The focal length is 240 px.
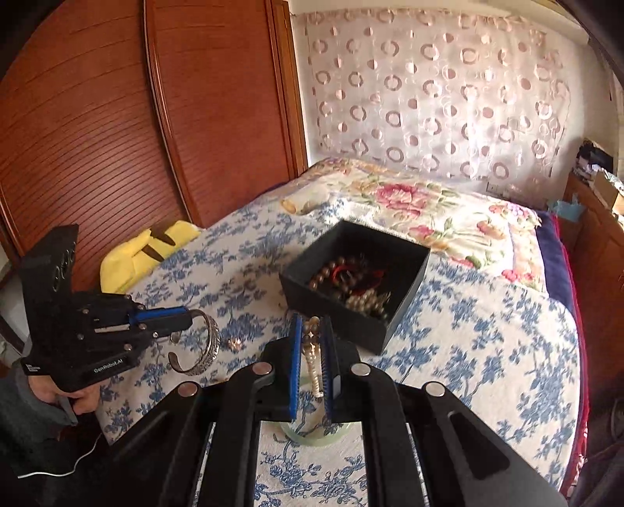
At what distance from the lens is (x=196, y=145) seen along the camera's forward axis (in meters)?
0.820

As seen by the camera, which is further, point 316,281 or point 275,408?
point 316,281

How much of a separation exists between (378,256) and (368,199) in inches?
33.96

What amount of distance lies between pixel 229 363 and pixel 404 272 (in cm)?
23.6

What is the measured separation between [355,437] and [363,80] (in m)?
2.212

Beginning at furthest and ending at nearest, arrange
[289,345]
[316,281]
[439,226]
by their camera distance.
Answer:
1. [439,226]
2. [316,281]
3. [289,345]

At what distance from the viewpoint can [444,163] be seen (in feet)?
5.400

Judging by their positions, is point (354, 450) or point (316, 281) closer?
point (354, 450)

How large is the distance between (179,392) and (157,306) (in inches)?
12.41

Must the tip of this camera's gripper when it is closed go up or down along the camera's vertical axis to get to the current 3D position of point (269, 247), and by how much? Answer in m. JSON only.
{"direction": "up", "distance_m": 0.062}

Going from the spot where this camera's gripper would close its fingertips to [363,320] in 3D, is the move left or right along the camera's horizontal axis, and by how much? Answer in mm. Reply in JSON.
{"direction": "right", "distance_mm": 45}

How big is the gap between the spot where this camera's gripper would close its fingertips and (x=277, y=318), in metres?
0.160

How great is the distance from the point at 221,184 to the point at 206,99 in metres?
0.402

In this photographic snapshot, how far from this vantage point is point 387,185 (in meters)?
1.193

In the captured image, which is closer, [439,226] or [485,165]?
[439,226]

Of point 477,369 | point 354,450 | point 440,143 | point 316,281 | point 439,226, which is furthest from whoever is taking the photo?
point 440,143

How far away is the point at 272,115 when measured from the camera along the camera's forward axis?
1106mm

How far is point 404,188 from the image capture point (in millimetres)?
1143

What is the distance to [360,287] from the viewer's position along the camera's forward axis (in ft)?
0.938

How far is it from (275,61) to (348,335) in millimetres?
1369

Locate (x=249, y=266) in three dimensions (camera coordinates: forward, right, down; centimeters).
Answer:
(35.9, -9.4, 0.6)

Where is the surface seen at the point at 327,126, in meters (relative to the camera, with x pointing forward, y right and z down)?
(2.008, 0.161, -1.297)

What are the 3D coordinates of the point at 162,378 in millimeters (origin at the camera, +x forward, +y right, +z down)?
(220, -175, 136)

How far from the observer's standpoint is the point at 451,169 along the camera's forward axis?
64.54 inches

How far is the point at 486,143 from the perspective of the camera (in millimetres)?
1323

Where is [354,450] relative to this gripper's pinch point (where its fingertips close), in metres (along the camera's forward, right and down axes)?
(0.028, 0.037, 0.124)

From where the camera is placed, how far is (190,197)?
0.877 meters
